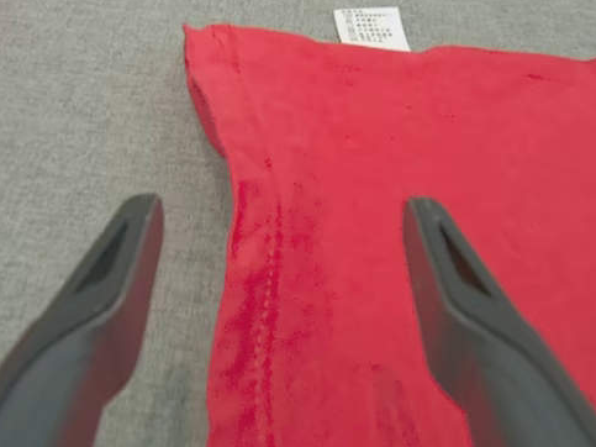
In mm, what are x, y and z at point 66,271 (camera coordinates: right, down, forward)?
(-58, 12, 149)

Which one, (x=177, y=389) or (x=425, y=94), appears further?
(x=425, y=94)

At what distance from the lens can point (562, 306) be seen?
161mm

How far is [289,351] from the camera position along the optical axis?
5.56 inches

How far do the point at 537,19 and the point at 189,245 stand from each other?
181mm

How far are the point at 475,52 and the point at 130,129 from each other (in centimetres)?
12.7

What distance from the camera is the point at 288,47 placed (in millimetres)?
206

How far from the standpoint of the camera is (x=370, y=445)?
0.133 m

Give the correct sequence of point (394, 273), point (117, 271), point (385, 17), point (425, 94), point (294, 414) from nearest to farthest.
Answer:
point (117, 271) < point (294, 414) < point (394, 273) < point (425, 94) < point (385, 17)

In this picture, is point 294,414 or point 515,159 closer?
point 294,414

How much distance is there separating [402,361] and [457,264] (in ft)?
0.190

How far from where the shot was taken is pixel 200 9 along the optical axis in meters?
0.225

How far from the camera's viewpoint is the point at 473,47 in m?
0.229

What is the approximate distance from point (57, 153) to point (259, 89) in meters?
0.065

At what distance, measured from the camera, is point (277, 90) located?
19.3 cm

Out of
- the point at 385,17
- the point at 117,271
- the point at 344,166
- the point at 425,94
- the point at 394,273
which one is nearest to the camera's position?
the point at 117,271

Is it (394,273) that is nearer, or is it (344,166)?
(394,273)

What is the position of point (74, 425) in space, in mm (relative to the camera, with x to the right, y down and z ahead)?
(-26, 24, 70)

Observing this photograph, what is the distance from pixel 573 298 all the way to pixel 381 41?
0.373 feet

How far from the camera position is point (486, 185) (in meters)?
0.183

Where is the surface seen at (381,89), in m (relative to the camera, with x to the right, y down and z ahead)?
(0.028, -0.045, 0.203)

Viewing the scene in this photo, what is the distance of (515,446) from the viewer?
7.0 centimetres

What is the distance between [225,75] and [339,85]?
0.131 feet
